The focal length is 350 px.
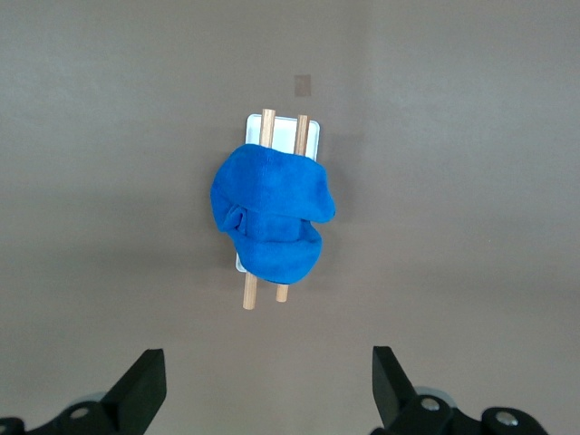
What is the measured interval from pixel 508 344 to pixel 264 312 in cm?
42.7

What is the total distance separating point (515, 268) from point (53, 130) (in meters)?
0.75

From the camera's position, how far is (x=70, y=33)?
479 mm

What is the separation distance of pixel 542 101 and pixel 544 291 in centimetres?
30.8

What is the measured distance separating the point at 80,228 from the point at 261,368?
0.37 m

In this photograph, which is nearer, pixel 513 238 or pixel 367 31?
pixel 367 31

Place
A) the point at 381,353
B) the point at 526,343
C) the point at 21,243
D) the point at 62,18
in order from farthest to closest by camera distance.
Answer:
the point at 526,343
the point at 21,243
the point at 62,18
the point at 381,353

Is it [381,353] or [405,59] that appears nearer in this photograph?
[381,353]

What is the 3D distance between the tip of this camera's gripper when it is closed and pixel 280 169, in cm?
26.4

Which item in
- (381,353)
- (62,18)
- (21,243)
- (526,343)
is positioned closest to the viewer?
(381,353)

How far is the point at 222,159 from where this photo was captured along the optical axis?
1.711 feet

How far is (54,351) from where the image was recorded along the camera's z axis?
57.2 centimetres

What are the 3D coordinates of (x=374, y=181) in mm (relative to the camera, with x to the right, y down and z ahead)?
(125, -61, 537)

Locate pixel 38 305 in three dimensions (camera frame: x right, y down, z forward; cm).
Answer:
(-40.6, 13.5, 55.6)

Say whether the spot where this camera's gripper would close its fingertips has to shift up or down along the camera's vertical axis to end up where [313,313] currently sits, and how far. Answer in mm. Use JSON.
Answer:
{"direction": "down", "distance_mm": 89}

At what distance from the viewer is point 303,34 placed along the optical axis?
49.1cm

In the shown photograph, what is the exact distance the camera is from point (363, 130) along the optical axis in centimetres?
52.1

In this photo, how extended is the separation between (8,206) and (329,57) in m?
0.52

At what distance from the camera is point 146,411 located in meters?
0.13

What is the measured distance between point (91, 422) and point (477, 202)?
1.888 ft

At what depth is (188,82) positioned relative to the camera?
498 mm

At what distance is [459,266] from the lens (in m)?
0.57

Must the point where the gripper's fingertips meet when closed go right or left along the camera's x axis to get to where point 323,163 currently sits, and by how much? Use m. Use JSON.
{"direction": "right", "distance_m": 0.057}

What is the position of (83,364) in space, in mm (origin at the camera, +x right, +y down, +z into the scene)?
(-348, 239, 580)

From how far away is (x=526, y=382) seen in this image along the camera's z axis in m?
0.62

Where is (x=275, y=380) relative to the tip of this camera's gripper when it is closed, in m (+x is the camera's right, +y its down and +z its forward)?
(-0.020, 0.210, 0.436)

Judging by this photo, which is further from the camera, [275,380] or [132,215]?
[275,380]
